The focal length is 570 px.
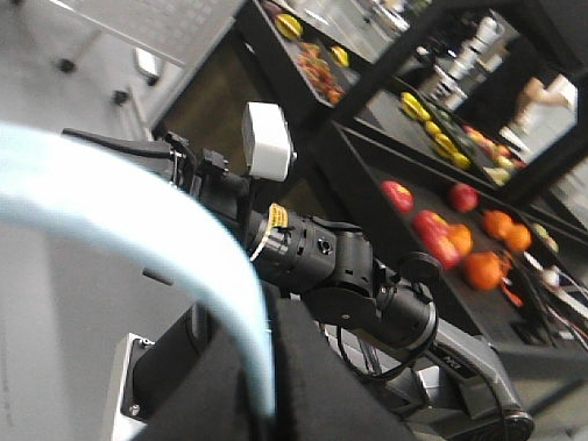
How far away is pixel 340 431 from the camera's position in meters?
0.074

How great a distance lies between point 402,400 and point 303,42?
74.67 inches

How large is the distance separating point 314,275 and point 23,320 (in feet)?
3.877

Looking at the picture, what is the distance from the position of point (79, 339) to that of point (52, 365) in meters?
0.115

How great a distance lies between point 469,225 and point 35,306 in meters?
1.424

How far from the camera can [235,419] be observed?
7.8 cm

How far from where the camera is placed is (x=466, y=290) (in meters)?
1.552

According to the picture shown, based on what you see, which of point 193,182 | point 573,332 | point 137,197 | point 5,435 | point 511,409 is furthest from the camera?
point 573,332

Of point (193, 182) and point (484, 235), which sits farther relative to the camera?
point (484, 235)

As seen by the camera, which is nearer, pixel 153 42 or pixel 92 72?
pixel 153 42

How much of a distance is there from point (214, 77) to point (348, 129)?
2.375 feet

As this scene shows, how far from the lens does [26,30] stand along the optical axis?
2.296m

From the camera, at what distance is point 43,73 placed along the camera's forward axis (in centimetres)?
216.1

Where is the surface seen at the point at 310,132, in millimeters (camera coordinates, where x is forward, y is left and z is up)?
(1742, -49, 268)

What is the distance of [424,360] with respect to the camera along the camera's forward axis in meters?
0.590

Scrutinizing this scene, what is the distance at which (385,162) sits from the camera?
5.946 ft

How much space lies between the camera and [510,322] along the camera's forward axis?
1.611 m

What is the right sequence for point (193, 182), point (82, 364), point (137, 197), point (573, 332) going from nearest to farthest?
1. point (137, 197)
2. point (193, 182)
3. point (82, 364)
4. point (573, 332)

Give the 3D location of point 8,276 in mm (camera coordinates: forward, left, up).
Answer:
(1469, 737, -145)

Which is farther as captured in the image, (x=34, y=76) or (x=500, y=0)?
(x=34, y=76)

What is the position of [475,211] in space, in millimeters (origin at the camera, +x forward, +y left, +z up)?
(2240, -688, 36)

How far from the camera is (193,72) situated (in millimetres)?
2243

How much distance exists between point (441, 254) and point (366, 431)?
1.393 meters
